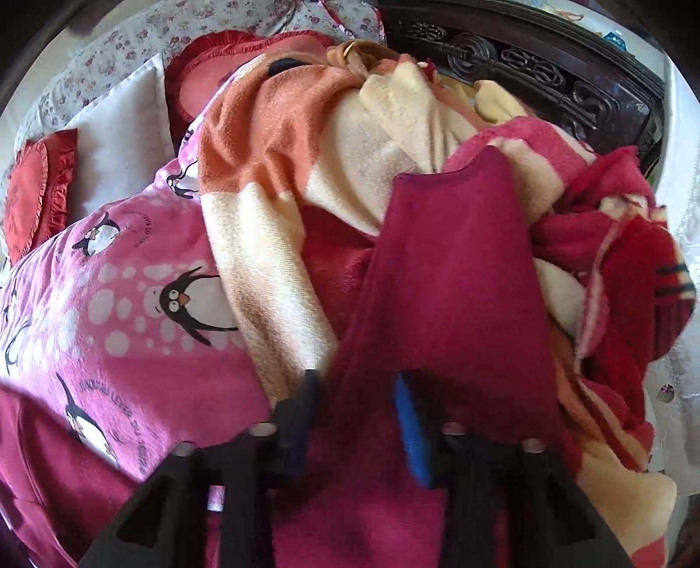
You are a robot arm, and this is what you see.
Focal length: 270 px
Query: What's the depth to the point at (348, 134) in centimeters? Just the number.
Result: 13.5
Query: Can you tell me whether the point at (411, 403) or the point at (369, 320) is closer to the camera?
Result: point at (411, 403)
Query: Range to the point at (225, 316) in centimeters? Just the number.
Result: 14.1
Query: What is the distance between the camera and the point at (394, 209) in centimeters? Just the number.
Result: 14.2
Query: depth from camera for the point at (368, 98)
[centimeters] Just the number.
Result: 12.6
